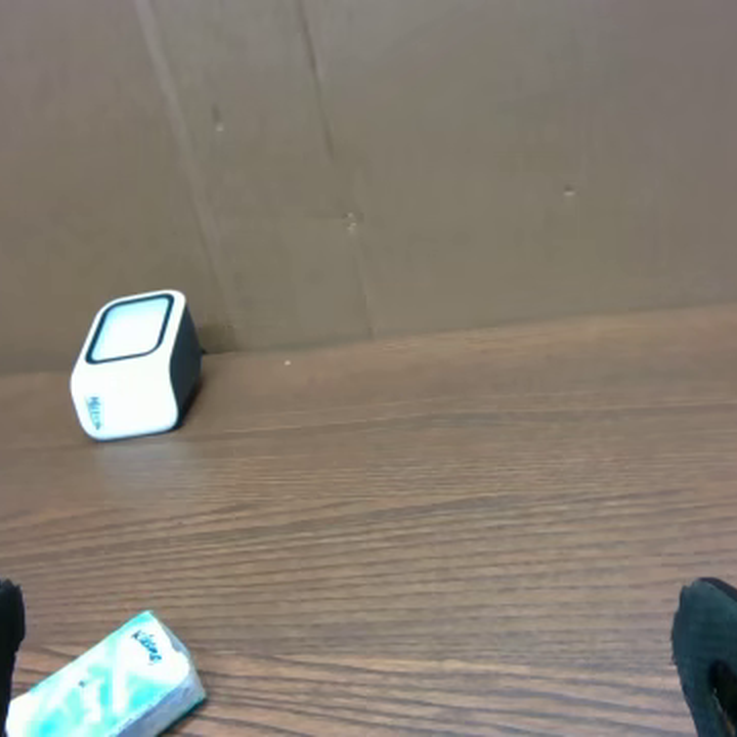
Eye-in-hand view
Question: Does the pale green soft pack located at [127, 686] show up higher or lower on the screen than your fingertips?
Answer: lower

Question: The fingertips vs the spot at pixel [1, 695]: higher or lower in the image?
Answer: higher

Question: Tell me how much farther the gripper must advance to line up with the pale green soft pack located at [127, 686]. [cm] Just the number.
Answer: 13.4

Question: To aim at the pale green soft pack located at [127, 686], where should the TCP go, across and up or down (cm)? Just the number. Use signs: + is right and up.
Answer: -10.4, -18.0

